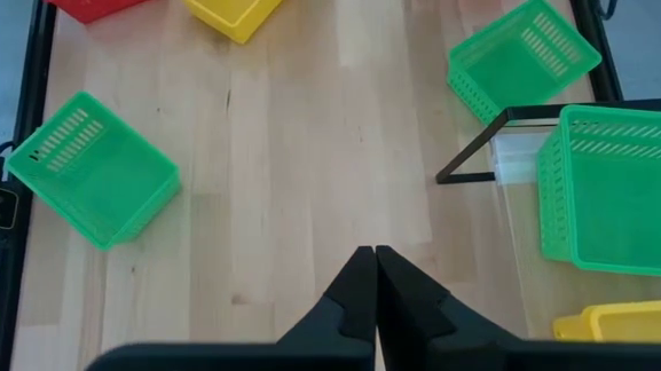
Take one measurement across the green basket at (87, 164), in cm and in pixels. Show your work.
Real span ≈ 15.6 cm
Edges: (44, 126), (150, 218)
Span in the image = √((150 - 44)² + (218 - 126)²) = 140 px
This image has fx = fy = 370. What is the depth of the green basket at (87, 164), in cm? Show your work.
Distance = focal length · real span / span in the image = 370 · 15.6 / 140 = 41.2 cm
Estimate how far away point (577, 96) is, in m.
0.489
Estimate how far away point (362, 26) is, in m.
0.506
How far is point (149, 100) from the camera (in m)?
0.473
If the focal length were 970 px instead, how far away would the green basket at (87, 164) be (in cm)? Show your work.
Distance = focal length · real span / span in the image = 970 · 15.6 / 140 = 108.1 cm
